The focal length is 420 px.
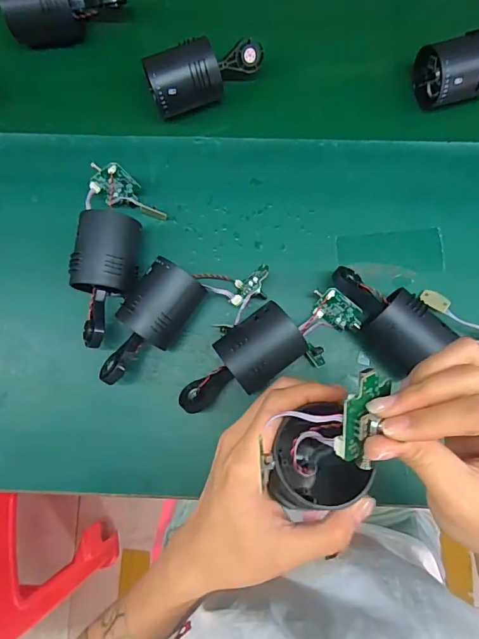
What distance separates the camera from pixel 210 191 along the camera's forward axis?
42.0 cm

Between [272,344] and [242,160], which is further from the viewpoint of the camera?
[242,160]

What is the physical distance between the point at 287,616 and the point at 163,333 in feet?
0.710

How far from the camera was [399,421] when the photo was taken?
0.618 ft

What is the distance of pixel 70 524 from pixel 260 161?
3.431 feet

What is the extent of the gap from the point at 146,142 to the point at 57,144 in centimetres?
8.9

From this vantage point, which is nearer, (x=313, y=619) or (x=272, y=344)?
(x=313, y=619)

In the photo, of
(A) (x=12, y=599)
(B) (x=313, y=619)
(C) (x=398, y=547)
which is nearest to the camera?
(B) (x=313, y=619)

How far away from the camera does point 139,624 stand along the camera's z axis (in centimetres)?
27.5

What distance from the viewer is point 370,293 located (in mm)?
373

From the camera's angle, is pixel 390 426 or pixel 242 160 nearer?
pixel 390 426

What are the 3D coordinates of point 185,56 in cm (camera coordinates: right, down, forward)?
(-5.1, -24.7, 39.8)

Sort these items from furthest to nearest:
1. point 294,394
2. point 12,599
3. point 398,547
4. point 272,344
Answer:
1. point 12,599
2. point 398,547
3. point 272,344
4. point 294,394

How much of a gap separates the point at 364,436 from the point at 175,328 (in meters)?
0.202

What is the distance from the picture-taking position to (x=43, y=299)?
0.418 m

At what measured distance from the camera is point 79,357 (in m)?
0.435

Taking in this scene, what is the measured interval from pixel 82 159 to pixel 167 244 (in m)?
0.125

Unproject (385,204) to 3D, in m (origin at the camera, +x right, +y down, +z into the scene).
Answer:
(0.141, -0.111, 0.409)

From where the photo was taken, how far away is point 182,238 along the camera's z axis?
0.413 metres

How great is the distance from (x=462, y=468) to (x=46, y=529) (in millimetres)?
1118

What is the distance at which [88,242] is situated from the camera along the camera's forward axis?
36.2 cm

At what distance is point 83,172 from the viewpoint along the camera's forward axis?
1.383 ft

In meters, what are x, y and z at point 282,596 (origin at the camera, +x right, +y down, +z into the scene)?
(0.029, 0.190, 0.291)
